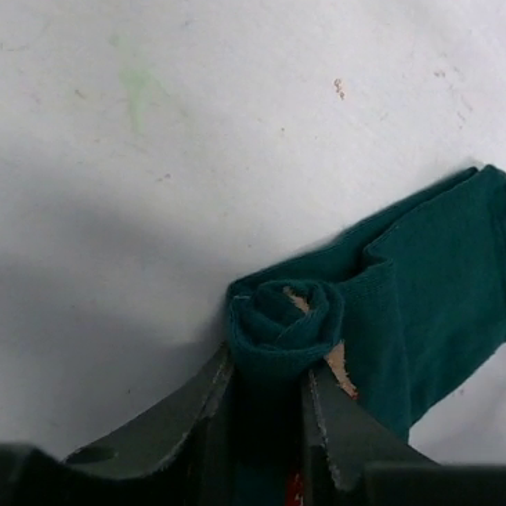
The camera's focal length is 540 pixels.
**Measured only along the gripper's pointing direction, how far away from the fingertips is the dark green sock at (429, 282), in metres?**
roughly 0.047 metres

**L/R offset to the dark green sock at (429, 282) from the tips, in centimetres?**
right by 5.4 centimetres

